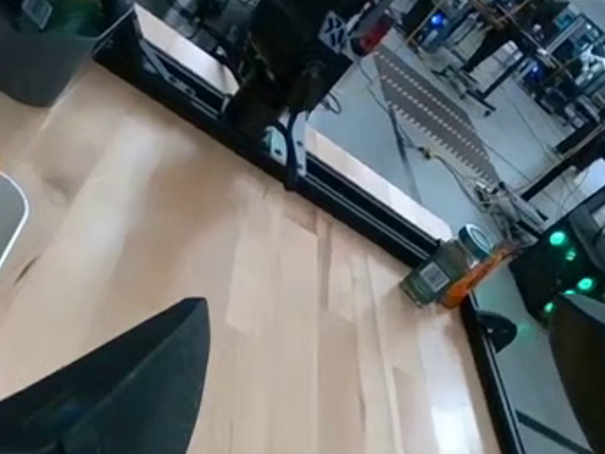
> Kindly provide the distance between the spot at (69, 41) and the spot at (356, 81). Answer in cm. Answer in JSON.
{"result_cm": 363.8}
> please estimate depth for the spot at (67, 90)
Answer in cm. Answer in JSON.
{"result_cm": 52.1}
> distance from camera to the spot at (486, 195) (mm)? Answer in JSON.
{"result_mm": 3974}
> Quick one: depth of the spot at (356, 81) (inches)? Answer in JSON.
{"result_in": 155.1}
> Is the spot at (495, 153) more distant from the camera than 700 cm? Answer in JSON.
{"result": false}
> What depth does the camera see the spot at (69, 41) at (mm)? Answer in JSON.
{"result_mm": 450}
